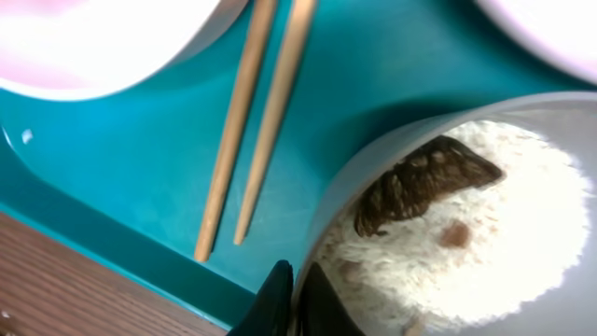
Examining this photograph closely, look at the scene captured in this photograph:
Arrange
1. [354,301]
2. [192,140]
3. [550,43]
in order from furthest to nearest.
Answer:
[192,140] → [354,301] → [550,43]

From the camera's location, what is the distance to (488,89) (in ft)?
0.365

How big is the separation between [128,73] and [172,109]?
0.153 feet

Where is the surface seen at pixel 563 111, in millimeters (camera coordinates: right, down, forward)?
(74, -15, 83)

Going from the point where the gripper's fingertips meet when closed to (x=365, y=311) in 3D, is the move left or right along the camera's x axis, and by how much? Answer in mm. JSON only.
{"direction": "right", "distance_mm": 26}

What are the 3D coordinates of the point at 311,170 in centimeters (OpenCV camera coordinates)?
(0.7, 0.2, 13.0)

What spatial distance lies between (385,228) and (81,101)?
14.2 cm

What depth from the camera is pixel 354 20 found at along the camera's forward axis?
0.111 m

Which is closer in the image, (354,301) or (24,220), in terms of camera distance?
(354,301)

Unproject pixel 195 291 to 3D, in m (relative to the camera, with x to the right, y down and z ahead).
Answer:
(-0.048, 0.059, 0.143)

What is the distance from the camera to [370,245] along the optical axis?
113 mm

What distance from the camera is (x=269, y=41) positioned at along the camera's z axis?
0.116 m

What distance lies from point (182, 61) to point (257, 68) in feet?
0.108

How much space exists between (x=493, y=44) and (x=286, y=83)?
7.6cm

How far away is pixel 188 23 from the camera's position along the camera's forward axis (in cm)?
7.6

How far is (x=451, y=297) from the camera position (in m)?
0.114

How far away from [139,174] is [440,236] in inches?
5.24

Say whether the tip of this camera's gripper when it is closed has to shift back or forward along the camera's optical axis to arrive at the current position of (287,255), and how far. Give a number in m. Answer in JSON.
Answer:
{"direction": "forward", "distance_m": 0.049}

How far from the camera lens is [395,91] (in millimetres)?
116

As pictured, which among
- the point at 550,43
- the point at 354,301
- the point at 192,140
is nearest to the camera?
the point at 550,43

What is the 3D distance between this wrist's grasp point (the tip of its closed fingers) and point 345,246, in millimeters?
27

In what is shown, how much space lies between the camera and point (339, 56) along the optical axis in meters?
0.115

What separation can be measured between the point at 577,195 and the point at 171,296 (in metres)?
0.161

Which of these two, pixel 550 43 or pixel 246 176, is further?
pixel 246 176

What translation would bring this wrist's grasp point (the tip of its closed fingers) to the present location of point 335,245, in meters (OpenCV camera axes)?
(0.015, -0.006, 0.018)

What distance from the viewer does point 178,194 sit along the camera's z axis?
14.3cm

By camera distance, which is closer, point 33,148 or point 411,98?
point 411,98
